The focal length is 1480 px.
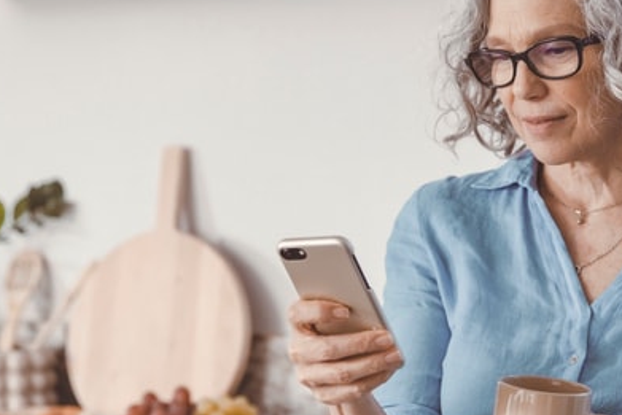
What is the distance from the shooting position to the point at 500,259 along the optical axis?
150 centimetres

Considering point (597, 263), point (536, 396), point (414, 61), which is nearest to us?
point (536, 396)

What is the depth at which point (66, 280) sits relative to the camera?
97.9 inches

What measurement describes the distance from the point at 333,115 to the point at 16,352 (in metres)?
0.64

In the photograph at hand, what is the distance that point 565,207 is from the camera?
1.52 m

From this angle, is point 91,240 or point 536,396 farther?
point 91,240

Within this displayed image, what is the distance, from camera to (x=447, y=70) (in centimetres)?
157

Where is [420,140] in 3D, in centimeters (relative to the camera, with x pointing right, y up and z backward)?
(16, 10, -219)

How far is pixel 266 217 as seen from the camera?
7.60 ft

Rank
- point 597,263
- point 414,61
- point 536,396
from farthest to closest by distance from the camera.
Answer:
point 414,61 → point 597,263 → point 536,396

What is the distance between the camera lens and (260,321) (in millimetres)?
2330

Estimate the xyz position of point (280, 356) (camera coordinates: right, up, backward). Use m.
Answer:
(-0.05, -0.23, -2.28)

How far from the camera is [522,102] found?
1409 mm

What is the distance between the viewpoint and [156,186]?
7.89ft

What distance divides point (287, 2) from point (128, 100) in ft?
1.09

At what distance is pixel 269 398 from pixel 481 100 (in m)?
0.86

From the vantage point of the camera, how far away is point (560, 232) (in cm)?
150

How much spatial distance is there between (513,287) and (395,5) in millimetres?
810

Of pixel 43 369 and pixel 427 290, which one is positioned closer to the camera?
pixel 427 290

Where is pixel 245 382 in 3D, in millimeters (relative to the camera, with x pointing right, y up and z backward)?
(-102, -274, -2314)

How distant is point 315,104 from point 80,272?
52cm

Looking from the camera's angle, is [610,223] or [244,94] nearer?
[610,223]

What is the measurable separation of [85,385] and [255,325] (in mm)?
298
